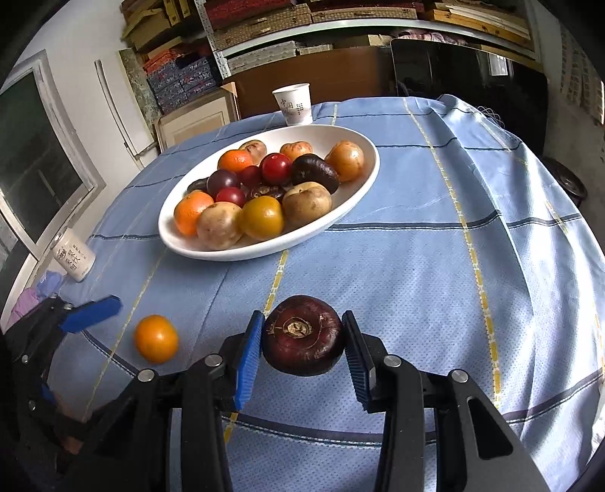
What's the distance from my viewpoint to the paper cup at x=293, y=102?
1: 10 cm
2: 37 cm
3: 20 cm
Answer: 2
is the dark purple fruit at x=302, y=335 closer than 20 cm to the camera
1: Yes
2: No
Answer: 1
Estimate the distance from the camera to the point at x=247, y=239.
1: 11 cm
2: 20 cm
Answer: 2
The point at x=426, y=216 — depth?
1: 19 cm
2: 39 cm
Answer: 1
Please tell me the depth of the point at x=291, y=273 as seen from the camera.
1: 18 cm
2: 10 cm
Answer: 1
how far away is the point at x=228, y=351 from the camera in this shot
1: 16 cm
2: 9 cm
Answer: 2
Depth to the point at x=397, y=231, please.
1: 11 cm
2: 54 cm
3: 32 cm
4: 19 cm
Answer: 4
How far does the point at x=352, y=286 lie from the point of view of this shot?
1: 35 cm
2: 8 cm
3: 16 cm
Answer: 3
